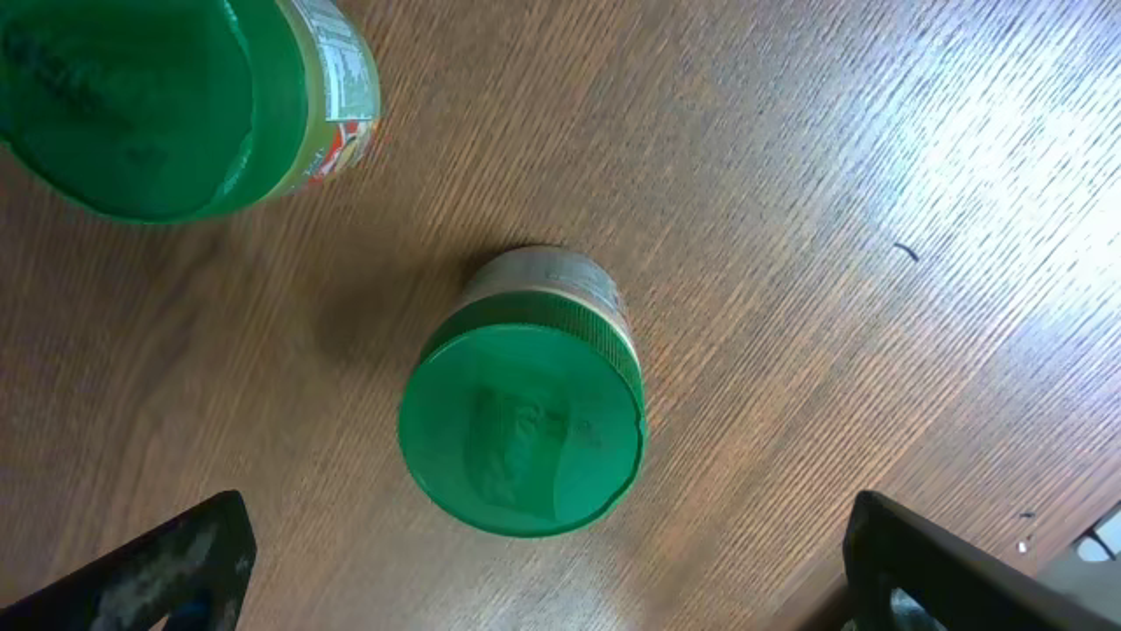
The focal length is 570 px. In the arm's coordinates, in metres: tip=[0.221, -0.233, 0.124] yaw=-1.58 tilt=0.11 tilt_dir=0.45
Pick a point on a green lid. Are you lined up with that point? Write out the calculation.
Green lid: pixel (522, 426)
Where the gripper would land: (565, 386)
Error right in the picture ≈ -0.011 m
Error up in the picture ≈ -0.012 m
Picture right, in the arm's axes = (cos(yaw), sin(yaw)) = (cos(-1.58), sin(-1.58)) = (-0.009, -1.000)
Picture up, in the arm's axes = (-sin(yaw), cos(yaw)) = (1.000, -0.009)
Move = error right × picture right + error up × picture up = -0.011 × (-0.009, -1.000) + (-0.012) × (1.000, -0.009) = (-0.012, 0.011) m
New position = tip + move = (0.221, -0.233) + (-0.012, 0.011) = (0.209, -0.222) m
Length of the move = √((-0.012)² + 0.011²) = 0.016 m
Lined up (within 0.02 m)? 0.016 < 0.02, so yes
